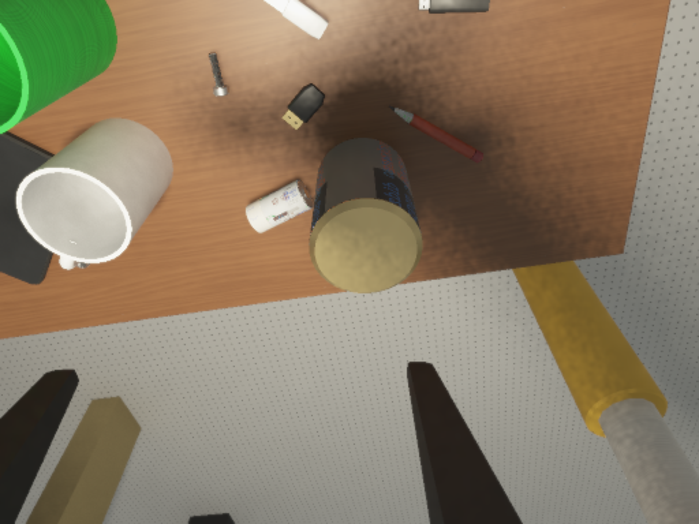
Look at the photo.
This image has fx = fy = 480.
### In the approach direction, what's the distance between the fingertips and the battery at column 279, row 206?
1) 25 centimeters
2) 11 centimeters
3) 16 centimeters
1

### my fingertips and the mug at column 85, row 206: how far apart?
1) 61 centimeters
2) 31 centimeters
2

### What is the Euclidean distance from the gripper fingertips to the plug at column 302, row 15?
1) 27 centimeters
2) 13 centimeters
1

